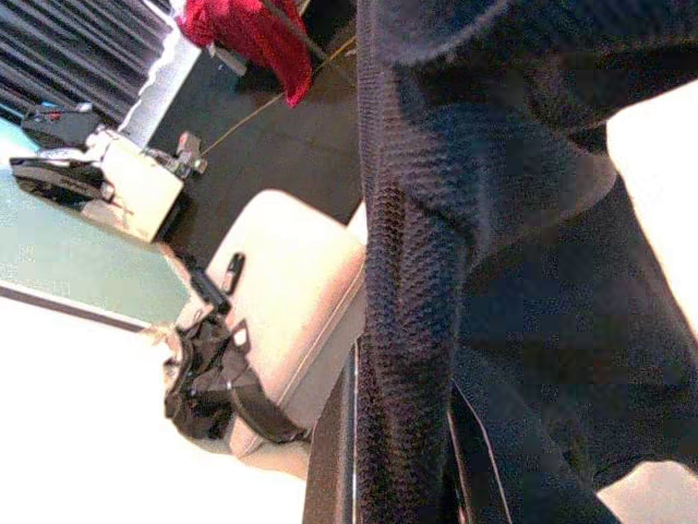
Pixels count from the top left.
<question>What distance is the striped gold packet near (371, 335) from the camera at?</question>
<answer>No striped gold packet in this image</answer>
